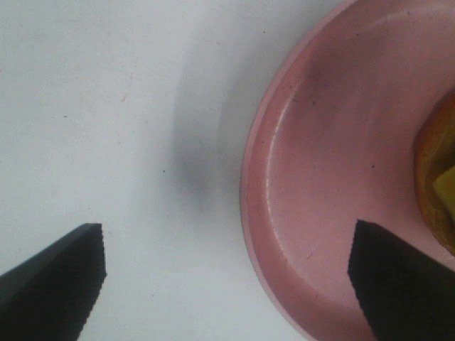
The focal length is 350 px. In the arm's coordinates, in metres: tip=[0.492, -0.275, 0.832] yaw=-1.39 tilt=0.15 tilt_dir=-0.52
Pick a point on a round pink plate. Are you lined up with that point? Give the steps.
Round pink plate: pixel (345, 108)
Where the gripper would land: (211, 181)
Offset right in the picture ≈ 0.070 m
Offset up in the picture ≈ 0.039 m
Picture right, in the arm's axes = (cos(yaw), sin(yaw)) = (cos(-1.39), sin(-1.39)) = (0.180, -0.984)
Picture up, in the arm's axes = (-sin(yaw), cos(yaw)) = (0.984, 0.180)
Move = offset right × picture right + offset up × picture up = 0.070 × (0.180, -0.984) + 0.039 × (0.984, 0.180) = (0.051, -0.062) m
Target = tip + move = (0.492, -0.275) + (0.051, -0.062) = (0.543, -0.337) m
Length of the move = √(0.051² + (-0.062)²) = 0.080 m
Lined up (within 0.02 m)? 0.080 ≥ 0.02, so no
